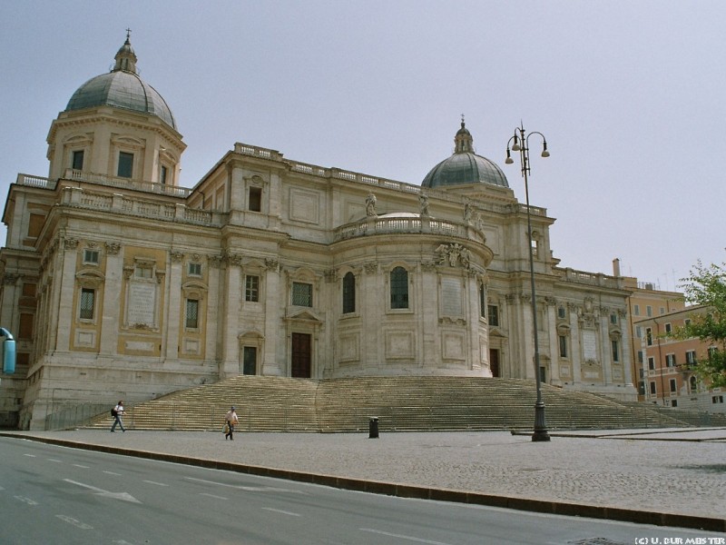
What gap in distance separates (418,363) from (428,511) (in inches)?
1274

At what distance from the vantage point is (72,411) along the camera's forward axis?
35562 millimetres

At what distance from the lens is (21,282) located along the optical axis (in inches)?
1821

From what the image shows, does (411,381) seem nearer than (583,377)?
Yes

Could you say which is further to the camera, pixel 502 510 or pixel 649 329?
pixel 649 329

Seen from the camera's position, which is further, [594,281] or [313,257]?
[594,281]

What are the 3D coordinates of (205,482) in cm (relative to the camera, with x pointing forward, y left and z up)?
(1274, 288, -384)

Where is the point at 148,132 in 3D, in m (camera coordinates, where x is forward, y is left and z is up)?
(50.47, 15.55, 10.16)

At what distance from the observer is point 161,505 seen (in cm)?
955

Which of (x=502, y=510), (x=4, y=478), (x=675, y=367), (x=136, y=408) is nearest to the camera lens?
(x=502, y=510)

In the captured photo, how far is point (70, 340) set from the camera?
123 feet

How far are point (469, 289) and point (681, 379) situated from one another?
109 ft

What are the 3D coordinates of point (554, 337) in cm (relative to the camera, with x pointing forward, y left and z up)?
(5650, -1550, -526)

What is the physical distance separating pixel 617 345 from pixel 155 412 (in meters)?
43.5

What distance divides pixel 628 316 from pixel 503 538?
6874 centimetres

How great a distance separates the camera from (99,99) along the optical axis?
167 ft

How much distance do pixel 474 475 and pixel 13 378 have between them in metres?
38.6

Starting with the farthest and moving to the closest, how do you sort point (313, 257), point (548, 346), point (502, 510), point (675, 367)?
point (675, 367) > point (548, 346) > point (313, 257) > point (502, 510)

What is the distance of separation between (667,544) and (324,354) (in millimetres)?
37787

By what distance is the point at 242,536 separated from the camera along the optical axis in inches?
299

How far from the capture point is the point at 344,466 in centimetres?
1541

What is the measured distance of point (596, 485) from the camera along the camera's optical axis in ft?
38.8

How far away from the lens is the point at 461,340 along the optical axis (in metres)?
43.6
